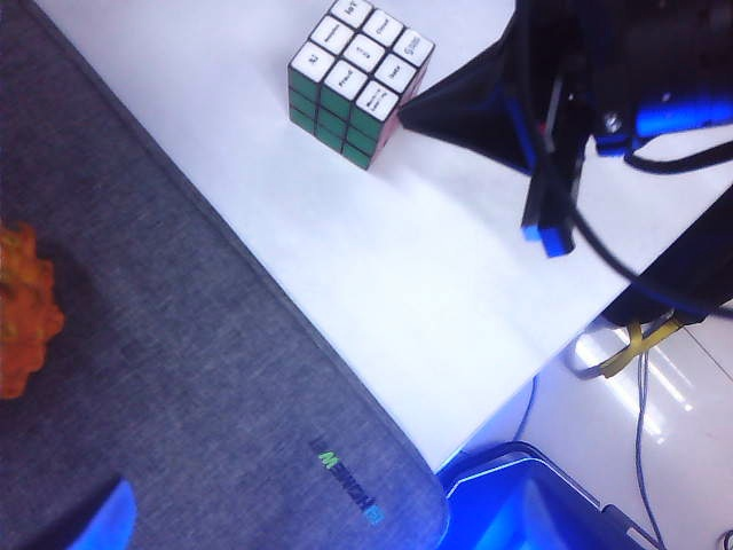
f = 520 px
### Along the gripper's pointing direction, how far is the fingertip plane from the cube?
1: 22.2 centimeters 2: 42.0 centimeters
1: 22.2 centimeters

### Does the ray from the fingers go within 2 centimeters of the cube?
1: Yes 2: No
2: No

